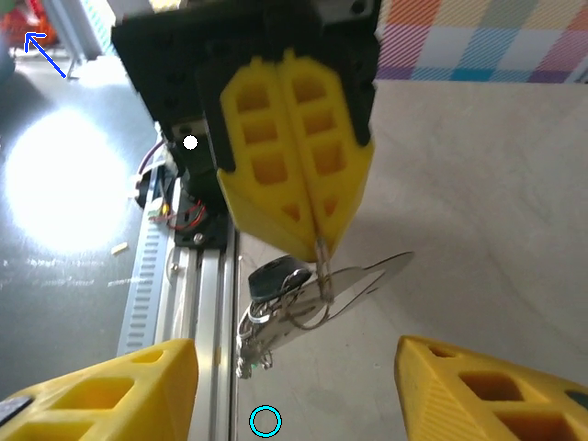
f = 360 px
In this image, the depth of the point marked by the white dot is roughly 17.3 centimeters.
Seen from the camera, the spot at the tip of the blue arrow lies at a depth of 67.9 centimeters.
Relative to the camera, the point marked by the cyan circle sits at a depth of 38.7 centimeters.
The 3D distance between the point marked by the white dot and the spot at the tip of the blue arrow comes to 74.8 centimeters.
